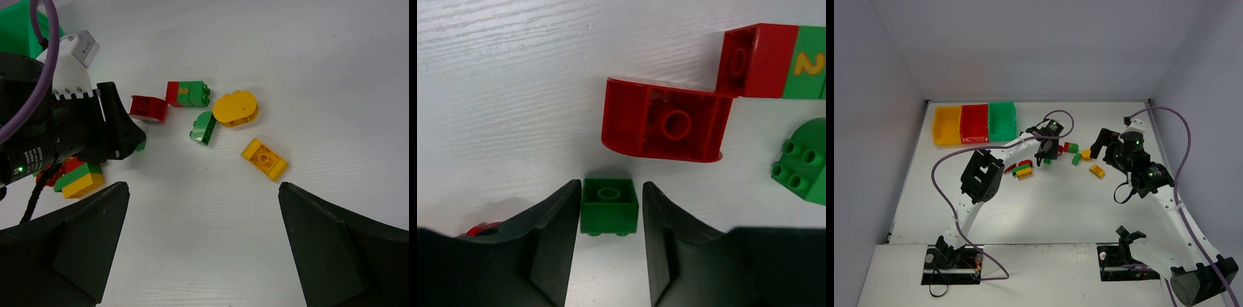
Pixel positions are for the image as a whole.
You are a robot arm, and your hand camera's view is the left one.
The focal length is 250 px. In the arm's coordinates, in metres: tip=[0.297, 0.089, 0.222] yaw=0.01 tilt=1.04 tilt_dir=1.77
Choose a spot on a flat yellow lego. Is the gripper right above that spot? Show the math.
Flat yellow lego: at (265, 160)
Spot straight below the gripper: (251, 190)
Gap right in the image ≈ 0.022 m
Gap up in the image ≈ 0.041 m
Image right, in the arm's axes = (cos(yaw), sin(yaw)) = (cos(0.01), sin(0.01)) = (1.000, 0.010)
Image up, in the arm's axes = (-sin(yaw), cos(yaw)) = (-0.010, 1.000)
Move = gap right × image right + gap up × image up = 0.022 × (1.000, 0.010) + 0.041 × (-0.010, 1.000) = (0.022, 0.041) m
New position = tip + move = (0.297, 0.089) + (0.022, 0.041) = (0.319, 0.130) m
Distance to move = √(0.022² + 0.041²) = 0.047 m
Lined up (within 0.02 m)? 0.047 ≥ 0.02, so no
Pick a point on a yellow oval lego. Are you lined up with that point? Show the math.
Yellow oval lego: at (235, 109)
Spot straight below the gripper: (251, 190)
Gap right in the image ≈ -0.015 m
Gap up in the image ≈ 0.112 m
Image right, in the arm's axes = (cos(yaw), sin(yaw)) = (cos(0.01), sin(0.01)) = (1.000, 0.010)
Image up, in the arm's axes = (-sin(yaw), cos(yaw)) = (-0.010, 1.000)
Move = gap right × image right + gap up × image up = -0.015 × (1.000, 0.010) + 0.112 × (-0.010, 1.000) = (-0.016, 0.112) m
New position = tip + move = (0.297, 0.089) + (-0.016, 0.112) = (0.281, 0.201) m
Distance to move = √((-0.016)² + 0.112²) = 0.113 m
Lined up (within 0.02 m)? 0.113 ≥ 0.02, so no
